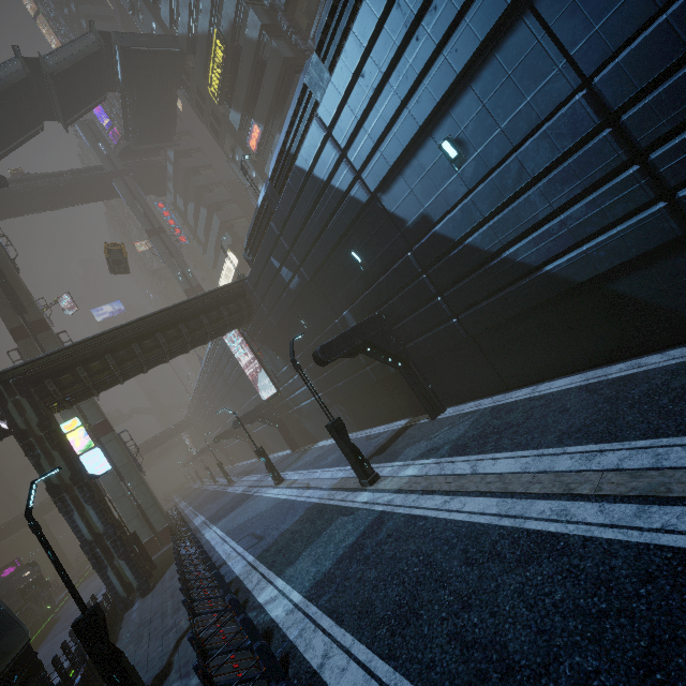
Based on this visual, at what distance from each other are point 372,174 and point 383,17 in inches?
152

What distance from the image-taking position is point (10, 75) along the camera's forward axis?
84.0 feet

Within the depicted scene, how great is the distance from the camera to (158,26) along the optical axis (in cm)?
3603

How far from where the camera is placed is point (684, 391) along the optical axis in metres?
6.40

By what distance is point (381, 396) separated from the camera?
17484 mm

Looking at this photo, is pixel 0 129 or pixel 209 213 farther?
pixel 209 213

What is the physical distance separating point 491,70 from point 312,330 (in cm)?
1376

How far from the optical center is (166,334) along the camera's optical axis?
19.9 metres

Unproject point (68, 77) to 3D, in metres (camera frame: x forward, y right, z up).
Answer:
(28.44, -22.79, 21.99)

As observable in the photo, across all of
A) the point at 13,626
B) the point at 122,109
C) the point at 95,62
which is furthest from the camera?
the point at 122,109

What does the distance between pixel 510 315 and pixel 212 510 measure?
26.1 metres

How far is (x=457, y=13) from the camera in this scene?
26.2ft

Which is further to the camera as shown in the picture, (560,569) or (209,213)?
(209,213)

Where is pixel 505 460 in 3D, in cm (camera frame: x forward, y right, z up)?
(797, 377, -273)

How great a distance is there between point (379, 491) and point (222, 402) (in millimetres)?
36300

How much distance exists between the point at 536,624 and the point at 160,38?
153 feet

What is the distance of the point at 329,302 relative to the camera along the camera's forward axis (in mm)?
17188

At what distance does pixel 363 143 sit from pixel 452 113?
314cm

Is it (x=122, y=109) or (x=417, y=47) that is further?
(x=122, y=109)

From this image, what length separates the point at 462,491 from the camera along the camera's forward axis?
7.87m

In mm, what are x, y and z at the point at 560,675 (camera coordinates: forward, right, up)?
(3582, 2267, -3476)

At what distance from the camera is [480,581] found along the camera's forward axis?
208 inches

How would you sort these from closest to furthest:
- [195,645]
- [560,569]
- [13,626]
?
1. [560,569]
2. [195,645]
3. [13,626]
